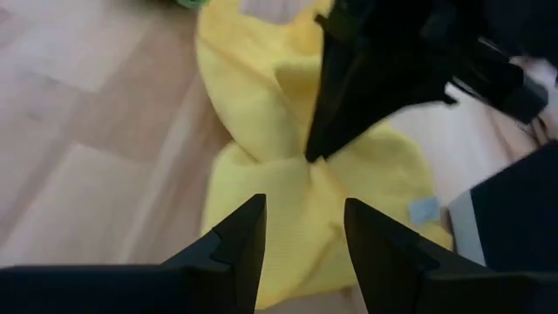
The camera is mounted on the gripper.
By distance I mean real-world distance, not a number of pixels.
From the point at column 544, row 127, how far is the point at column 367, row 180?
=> 35.6 centimeters
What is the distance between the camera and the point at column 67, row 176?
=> 14.4 centimeters
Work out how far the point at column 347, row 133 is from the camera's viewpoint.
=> 15.9 centimeters
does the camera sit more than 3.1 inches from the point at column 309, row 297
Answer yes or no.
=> Yes
